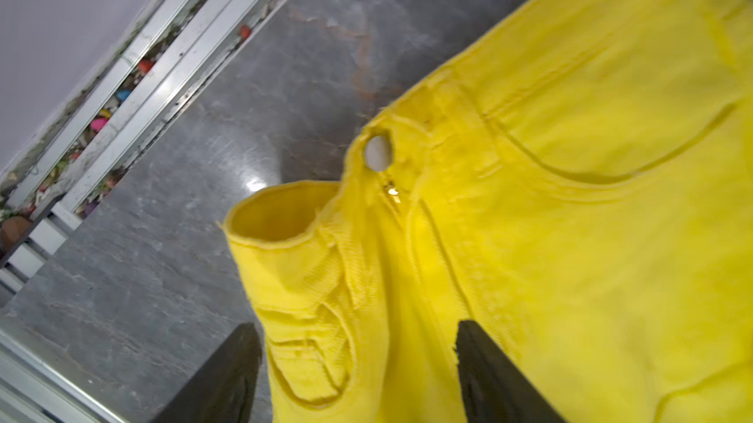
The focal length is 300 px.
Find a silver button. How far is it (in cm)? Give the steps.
Pixel: (378, 147)
Edge pixels: (378, 135), (378, 171)
Size in pixels = 171 - 135 = 36 px
Real size ≈ 1.7 cm
Distance = focal length * real size / size in pixels = 300 * 1.7 / 36 = 14.2 cm
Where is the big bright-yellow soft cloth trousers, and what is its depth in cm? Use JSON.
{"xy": [565, 214], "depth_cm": 15.2}
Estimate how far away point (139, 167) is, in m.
0.174
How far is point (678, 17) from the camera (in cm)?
13.1
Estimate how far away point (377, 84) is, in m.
0.155
